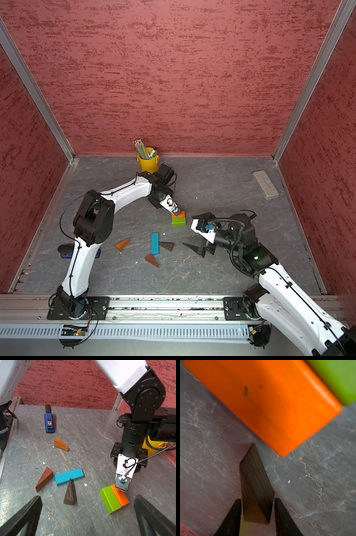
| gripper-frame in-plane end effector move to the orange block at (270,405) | right 0in; up 3in |
